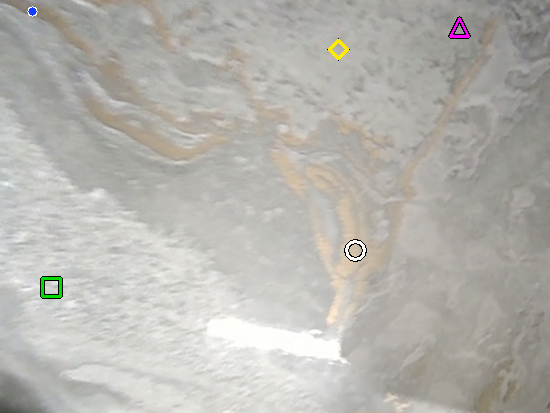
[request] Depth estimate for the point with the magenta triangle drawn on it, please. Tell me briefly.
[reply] Around 77 mm.
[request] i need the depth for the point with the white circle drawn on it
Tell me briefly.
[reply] About 95 mm from the camera.
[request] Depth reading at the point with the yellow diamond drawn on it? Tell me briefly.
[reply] 86 mm from the camera.
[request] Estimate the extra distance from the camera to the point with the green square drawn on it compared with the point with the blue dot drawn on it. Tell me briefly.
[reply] Close to 23 mm.
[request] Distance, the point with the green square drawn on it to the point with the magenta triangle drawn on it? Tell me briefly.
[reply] It comes to 112 mm.
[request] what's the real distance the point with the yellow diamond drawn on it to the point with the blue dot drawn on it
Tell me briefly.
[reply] Best guess: 66 mm.
